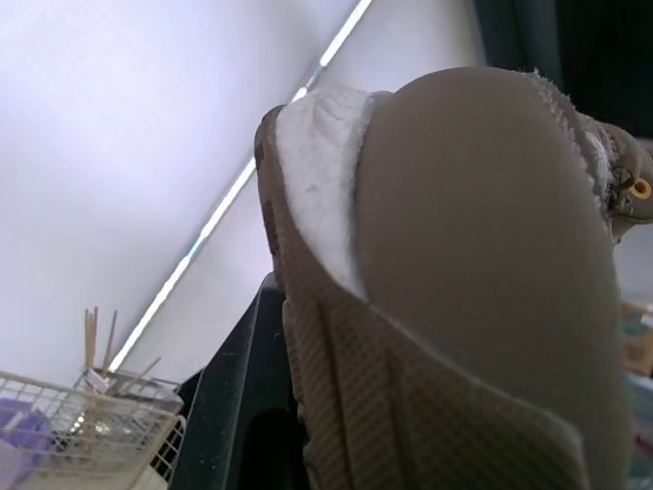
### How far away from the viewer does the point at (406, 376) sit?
Approximately 6.2 cm.

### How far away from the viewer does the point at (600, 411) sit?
Approximately 6.2 cm.

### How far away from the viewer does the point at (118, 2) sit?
Approximately 85.6 cm.

